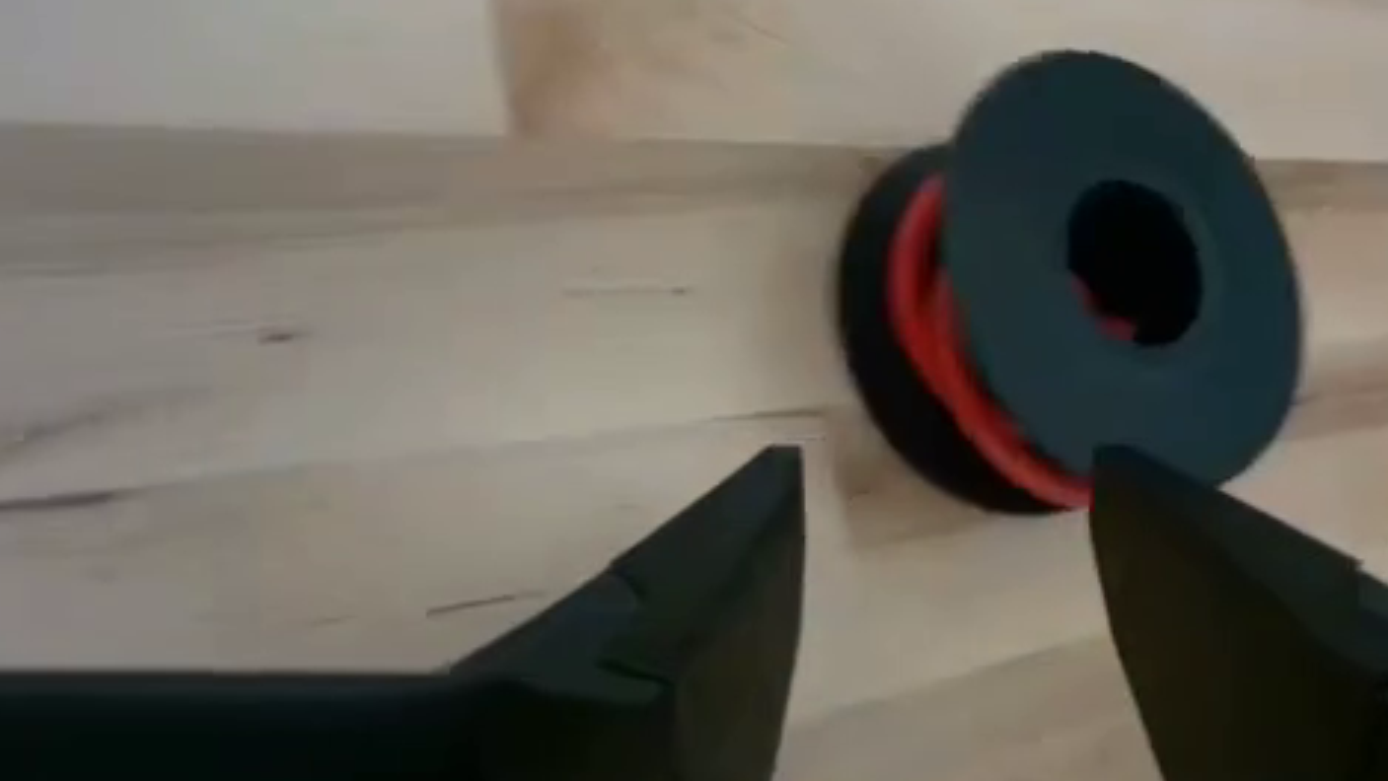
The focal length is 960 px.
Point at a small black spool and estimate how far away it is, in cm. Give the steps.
Location: (1108, 202)
Endpoints: (838, 318), (1284, 244)
Size in the image = sqrt((1284 - 838)**2 + (318 - 244)**2) = 452 px
Physical size ~ 7.0 cm
Depth = focal length * physical size / size in the image = 960 * 7.0 / 452 = 14.9 cm
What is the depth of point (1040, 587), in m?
0.160
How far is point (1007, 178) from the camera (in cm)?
12.7
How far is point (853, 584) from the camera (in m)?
0.144
